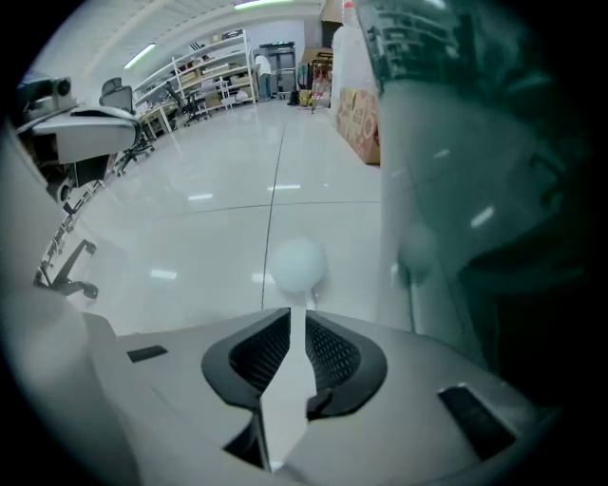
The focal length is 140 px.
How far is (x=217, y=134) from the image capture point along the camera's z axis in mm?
1013

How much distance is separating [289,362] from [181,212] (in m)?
0.543

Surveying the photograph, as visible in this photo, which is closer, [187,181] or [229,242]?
[229,242]

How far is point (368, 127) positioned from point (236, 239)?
665mm

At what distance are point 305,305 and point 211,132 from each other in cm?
169.7

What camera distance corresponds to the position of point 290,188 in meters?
0.460

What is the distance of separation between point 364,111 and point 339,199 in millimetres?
477

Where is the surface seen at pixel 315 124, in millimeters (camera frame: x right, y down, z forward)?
(132, -921, 992)

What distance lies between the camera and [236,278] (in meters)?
0.290

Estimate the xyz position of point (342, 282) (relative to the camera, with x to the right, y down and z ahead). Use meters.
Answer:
(0.089, 0.094, 0.283)

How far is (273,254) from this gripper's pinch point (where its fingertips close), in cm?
22.3

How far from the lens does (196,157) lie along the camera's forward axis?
2.370 ft

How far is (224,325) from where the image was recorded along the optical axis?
0.235 ft

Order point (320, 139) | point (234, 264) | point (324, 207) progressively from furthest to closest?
point (320, 139) → point (324, 207) → point (234, 264)

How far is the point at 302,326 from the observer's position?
0.238 metres

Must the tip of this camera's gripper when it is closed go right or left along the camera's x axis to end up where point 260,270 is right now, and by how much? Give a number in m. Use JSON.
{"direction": "left", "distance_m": 0.078}

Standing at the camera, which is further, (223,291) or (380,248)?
(380,248)

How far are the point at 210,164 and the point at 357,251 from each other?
778 mm

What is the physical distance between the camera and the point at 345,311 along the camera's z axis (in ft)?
0.818

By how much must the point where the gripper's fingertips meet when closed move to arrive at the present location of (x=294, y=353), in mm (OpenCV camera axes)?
(-1, 151, 105)

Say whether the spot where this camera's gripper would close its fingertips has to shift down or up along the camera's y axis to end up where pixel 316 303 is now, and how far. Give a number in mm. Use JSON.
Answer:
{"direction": "down", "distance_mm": 75}

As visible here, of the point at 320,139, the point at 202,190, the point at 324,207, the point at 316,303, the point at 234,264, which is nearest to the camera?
the point at 316,303

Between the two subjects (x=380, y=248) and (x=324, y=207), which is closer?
(x=380, y=248)

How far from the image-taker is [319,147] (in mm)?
678

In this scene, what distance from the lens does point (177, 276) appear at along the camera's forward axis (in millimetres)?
287

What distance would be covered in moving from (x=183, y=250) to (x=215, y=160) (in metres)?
0.558

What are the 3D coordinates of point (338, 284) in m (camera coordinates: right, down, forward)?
(0.080, 0.097, 0.281)
